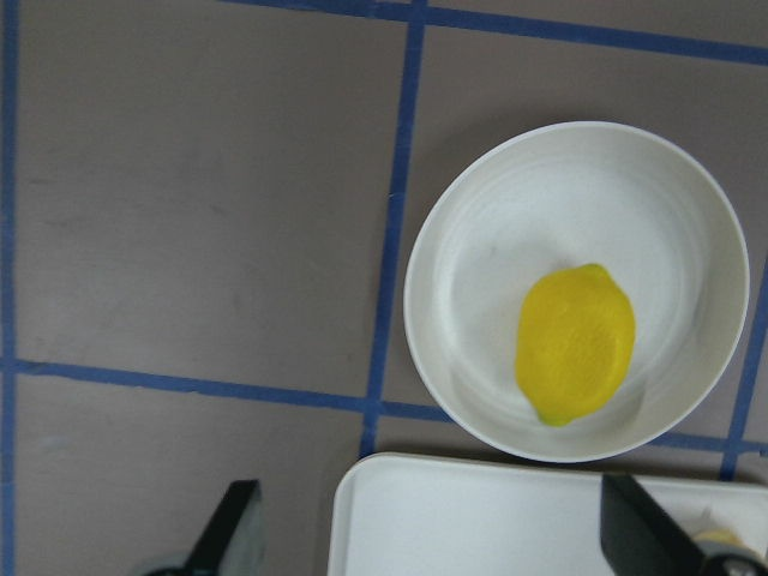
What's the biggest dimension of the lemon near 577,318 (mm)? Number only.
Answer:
83
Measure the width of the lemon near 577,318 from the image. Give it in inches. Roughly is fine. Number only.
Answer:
2
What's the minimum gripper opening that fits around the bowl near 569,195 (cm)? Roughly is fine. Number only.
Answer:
20
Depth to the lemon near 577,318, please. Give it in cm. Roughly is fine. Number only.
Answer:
29
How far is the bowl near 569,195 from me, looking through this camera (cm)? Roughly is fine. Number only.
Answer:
33
